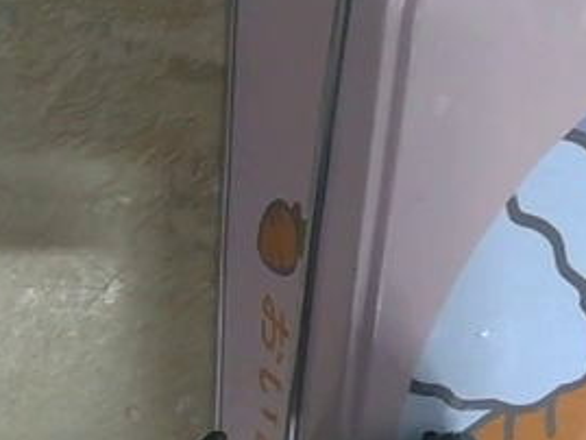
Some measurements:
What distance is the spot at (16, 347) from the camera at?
177 mm.
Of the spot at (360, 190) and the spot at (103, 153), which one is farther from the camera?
The spot at (103, 153).
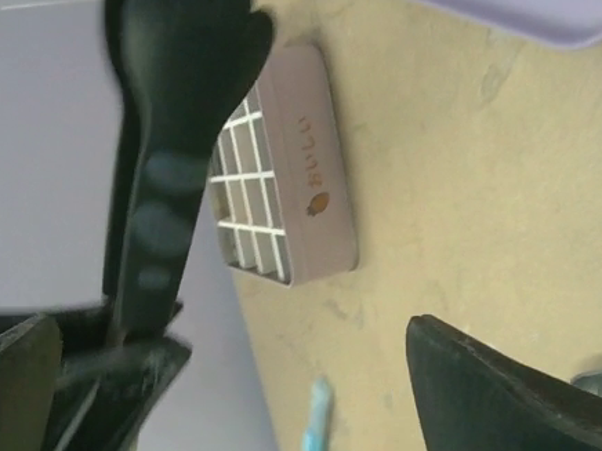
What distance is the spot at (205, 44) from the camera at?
175 mm.
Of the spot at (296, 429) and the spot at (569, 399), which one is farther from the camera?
The spot at (296, 429).
